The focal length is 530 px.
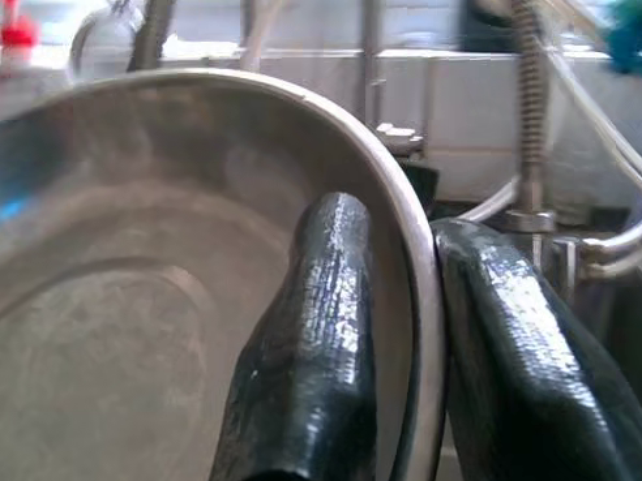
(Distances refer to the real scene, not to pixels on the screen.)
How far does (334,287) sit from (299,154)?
0.088 metres

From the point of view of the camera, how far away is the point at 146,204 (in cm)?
18.5

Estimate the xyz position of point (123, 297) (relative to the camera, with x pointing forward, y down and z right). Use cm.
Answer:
(16.8, 1.8, -6.3)

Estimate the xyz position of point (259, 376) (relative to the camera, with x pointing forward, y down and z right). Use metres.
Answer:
(0.061, 0.016, -0.007)

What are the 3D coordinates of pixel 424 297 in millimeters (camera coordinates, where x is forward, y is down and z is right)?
(84, 9, 17)

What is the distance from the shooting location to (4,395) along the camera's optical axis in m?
0.153

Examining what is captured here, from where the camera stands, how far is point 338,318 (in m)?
0.064

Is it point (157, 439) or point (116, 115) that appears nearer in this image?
point (157, 439)

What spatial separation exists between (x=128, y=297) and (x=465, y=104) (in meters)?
0.344

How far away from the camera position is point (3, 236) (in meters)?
0.182

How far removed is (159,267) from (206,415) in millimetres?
57

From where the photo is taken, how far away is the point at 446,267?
3.31 inches

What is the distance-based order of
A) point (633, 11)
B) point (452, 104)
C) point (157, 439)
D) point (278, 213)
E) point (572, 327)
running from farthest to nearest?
1. point (452, 104)
2. point (633, 11)
3. point (278, 213)
4. point (157, 439)
5. point (572, 327)

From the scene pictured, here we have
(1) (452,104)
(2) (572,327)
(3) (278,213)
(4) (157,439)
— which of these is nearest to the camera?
(2) (572,327)

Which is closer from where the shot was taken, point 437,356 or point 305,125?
point 437,356

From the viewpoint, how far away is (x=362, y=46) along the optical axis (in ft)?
1.271

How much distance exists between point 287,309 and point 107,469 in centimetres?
9.4

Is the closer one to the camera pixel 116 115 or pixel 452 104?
pixel 116 115

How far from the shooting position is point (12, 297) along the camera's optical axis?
176 mm

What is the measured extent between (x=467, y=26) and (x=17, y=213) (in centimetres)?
39.5

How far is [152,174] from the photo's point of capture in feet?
0.602

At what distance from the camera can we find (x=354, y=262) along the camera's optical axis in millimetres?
76

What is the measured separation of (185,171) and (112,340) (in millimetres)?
60
